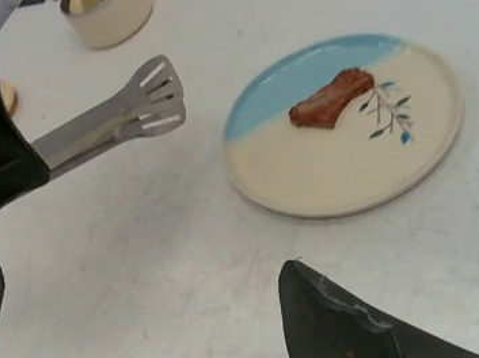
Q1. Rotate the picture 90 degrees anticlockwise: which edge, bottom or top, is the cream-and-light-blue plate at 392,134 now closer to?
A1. Top

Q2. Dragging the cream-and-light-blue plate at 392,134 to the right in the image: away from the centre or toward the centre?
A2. Away from the centre

